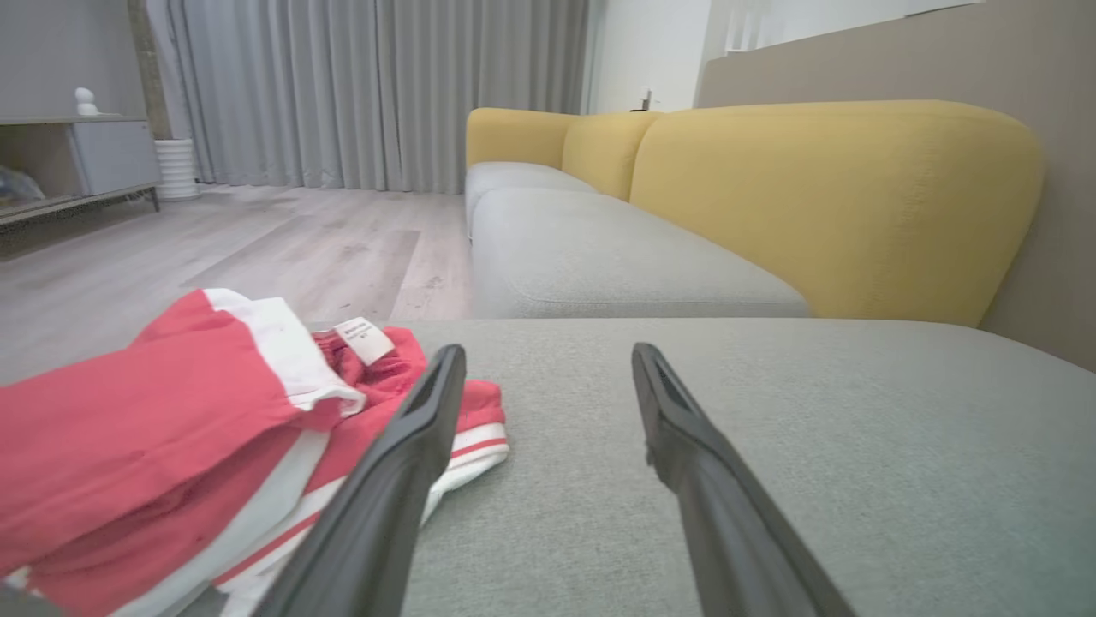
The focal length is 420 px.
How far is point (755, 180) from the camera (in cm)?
94.2
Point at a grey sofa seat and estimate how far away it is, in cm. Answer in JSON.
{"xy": [576, 255], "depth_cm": 74.4}
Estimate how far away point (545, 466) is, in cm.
24.8
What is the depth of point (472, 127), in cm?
264.0
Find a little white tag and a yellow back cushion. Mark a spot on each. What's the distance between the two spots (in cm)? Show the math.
Little white tag: pixel (360, 332), depth ~ 28.5 cm
Yellow back cushion: pixel (869, 198), depth ~ 67.7 cm
Gap in the image plane ~ 69.5 cm
Depth gap = 67.7 - 28.5 = 39.2 cm
Total distance = sqrt(gap in the image plane**2 + depth gap**2) = sqrt(69.5**2 + 39.2**2) = 79.8 cm
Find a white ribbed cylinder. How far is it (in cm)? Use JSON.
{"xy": [176, 189], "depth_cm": 243.8}
